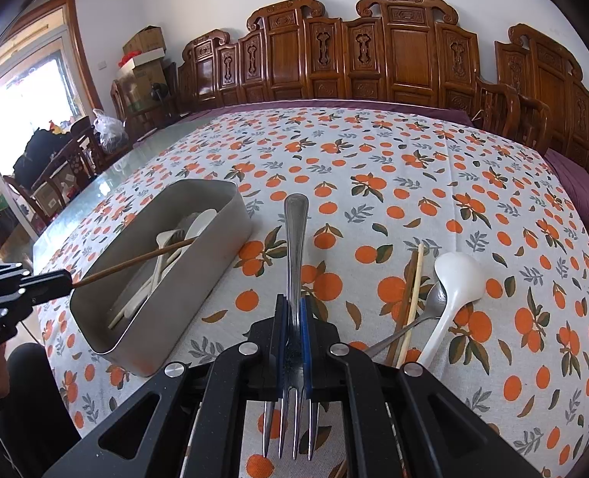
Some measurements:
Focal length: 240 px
Can you tell how far the orange-patterned tablecloth at [371, 170] is from the camera?
approx. 12.3 in

Which of the two, the spot at [252, 175] or the metal spoon at [429, 308], is further from the camera?
the spot at [252, 175]

Would the tray at [202, 270] be more than 3 in from the camera in this shot?
yes

Quick one: depth of the white ladle spoon at [454, 281]?
approx. 6.0 in

distance from camera to the metal fork at [296, 231]?
approx. 6.3 in

please estimate depth for the spot at [335, 168]
approx. 12.8 in

